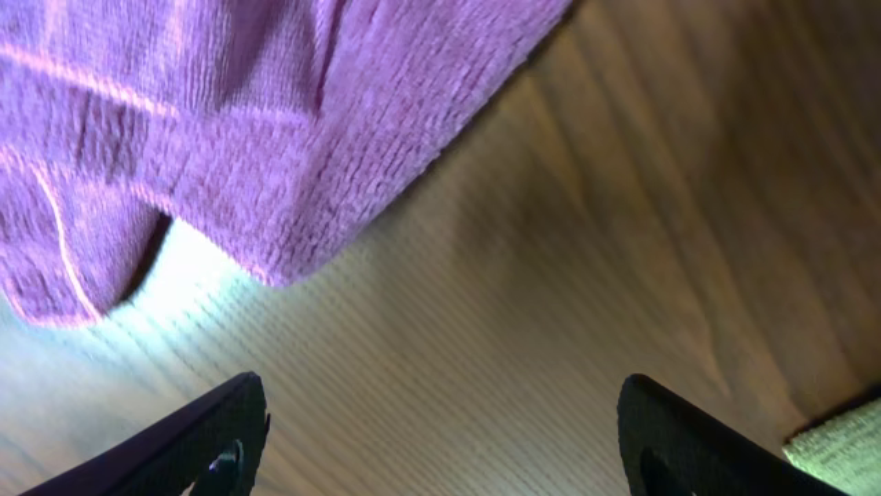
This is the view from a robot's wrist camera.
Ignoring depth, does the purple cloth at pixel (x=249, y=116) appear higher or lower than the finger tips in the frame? higher
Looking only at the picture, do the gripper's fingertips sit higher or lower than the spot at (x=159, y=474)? higher
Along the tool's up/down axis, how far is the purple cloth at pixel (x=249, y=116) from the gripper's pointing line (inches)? up 2.0
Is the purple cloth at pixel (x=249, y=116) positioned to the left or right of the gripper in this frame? left
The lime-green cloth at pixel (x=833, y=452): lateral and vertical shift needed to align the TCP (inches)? right 6.3; down 3.1
